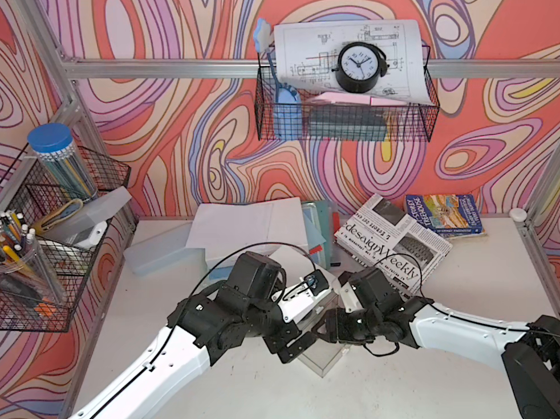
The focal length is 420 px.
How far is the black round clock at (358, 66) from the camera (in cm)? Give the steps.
True span ≈ 9.0 cm
Endpoints: (338, 56), (379, 77)
Span in pixels = √((379 - 338)² + (77 - 56)²) = 46 px
Distance from the camera = focal length × true span / span in pixels = 420 × 9.0 / 46 = 82.2 cm
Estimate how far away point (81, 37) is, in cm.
87.5
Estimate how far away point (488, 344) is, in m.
0.540
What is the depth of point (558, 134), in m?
1.068
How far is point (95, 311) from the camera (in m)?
1.074
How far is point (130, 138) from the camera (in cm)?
106.5
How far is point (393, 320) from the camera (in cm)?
69.2
